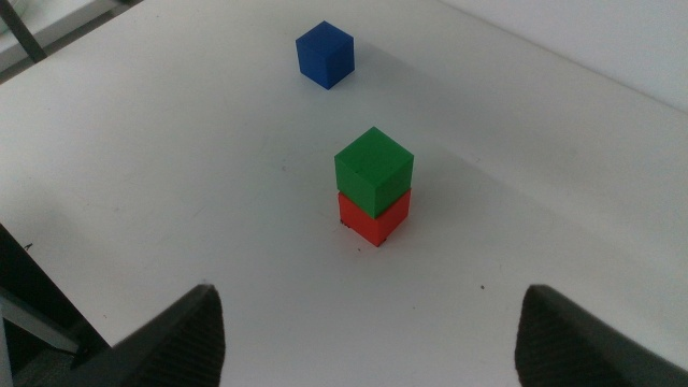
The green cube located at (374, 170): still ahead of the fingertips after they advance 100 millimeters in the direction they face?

Yes.

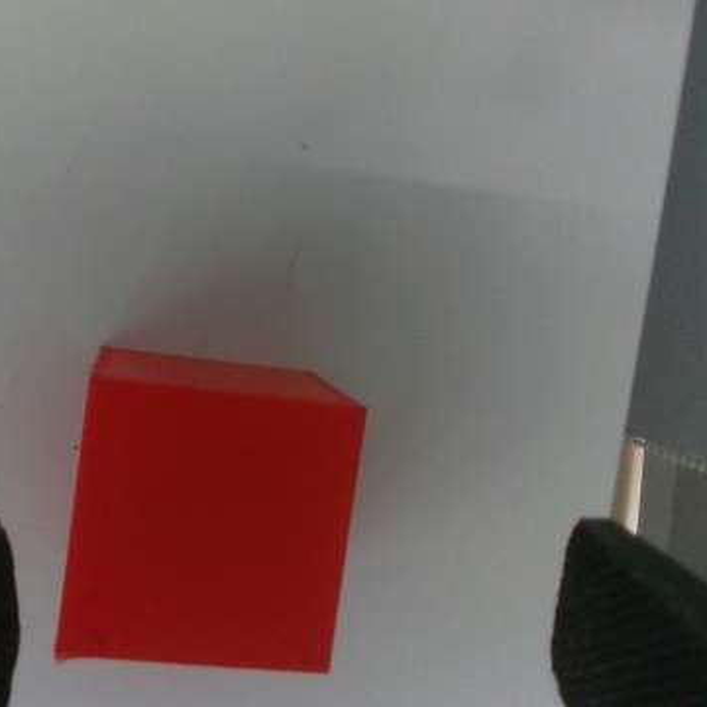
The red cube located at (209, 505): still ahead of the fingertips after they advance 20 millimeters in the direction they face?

Yes.

